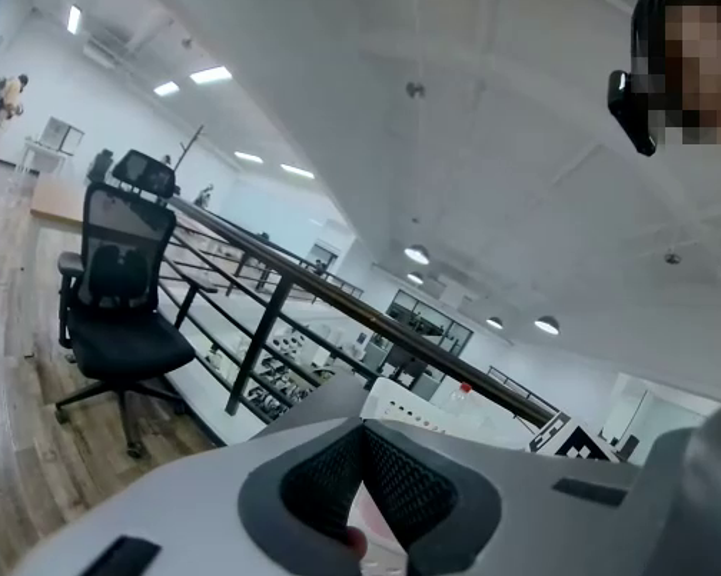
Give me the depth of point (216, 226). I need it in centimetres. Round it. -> 111 cm
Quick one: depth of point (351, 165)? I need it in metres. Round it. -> 3.23 m
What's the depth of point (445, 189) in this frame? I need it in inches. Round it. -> 149 in
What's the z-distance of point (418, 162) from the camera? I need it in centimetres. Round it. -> 355 cm
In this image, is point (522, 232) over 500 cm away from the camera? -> No
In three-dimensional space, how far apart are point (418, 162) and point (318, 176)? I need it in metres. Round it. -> 1.81 m
